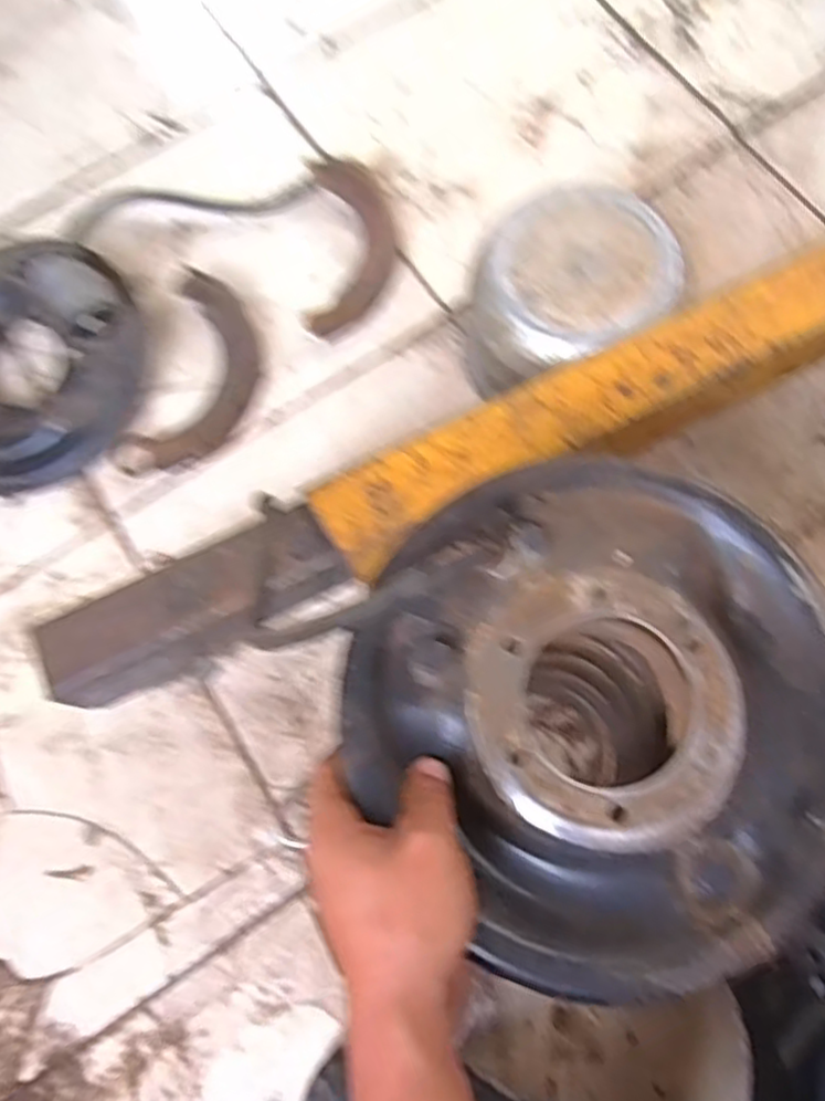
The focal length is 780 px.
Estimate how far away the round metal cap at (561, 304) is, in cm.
77.0
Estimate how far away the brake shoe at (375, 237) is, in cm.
85.9
